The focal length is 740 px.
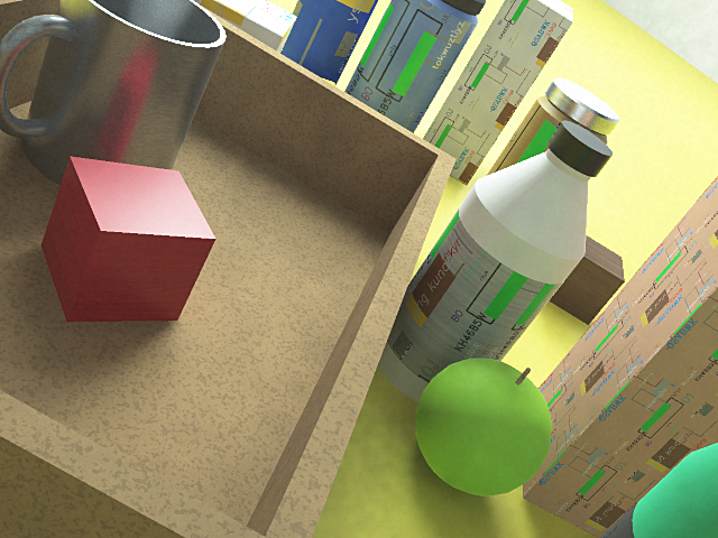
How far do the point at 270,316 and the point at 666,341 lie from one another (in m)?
0.204

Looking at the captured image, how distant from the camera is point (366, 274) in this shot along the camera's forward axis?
19.35 inches

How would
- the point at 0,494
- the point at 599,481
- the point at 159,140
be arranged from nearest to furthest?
the point at 0,494 < the point at 599,481 < the point at 159,140

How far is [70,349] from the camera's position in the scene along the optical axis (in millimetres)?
326

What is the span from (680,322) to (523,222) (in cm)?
8.6

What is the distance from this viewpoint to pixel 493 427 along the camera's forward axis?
33.8 centimetres

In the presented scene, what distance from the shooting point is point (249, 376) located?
1.196ft

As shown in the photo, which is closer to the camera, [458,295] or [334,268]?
[458,295]

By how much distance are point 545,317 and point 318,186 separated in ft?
0.667

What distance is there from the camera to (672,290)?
353 millimetres

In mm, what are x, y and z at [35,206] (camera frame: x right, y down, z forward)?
(-166, -32, 389)

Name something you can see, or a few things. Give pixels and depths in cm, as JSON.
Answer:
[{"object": "box", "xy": [497, 80], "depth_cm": 66.5}, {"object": "bottle", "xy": [496, 261], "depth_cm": 36.7}, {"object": "mug", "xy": [108, 81], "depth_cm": 37.9}, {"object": "block", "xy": [590, 283], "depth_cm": 58.4}]

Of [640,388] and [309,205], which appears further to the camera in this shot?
[309,205]

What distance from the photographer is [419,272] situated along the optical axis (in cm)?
41.1

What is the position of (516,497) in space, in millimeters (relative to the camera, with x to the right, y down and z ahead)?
(84, 121, 391)

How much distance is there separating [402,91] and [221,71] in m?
0.193

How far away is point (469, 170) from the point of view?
0.708 metres

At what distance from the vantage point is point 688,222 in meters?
0.375
